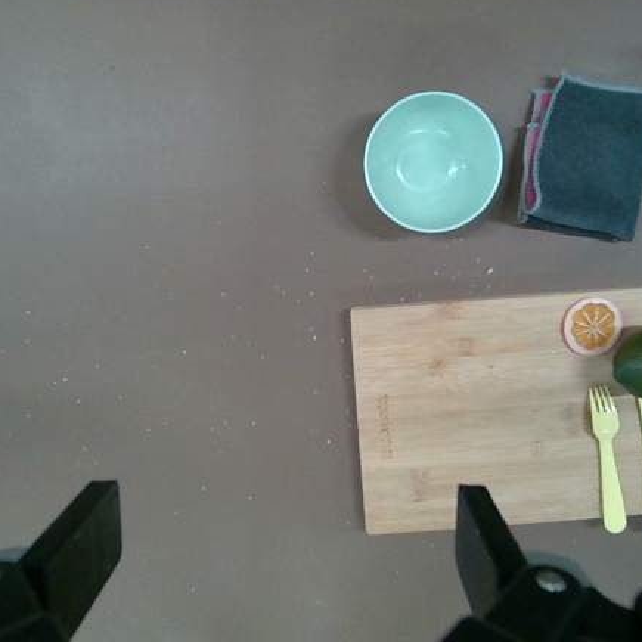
[request] Sideways move to line up with the cutting board @ <470, 387>, please. (in centimetres) Positive means left.
[reply] -15.1
[request] How far in the gripper's pointing direction does the cutting board @ <470, 387> lie beyond the fingertips, in centimetres?
[reply] 39.0
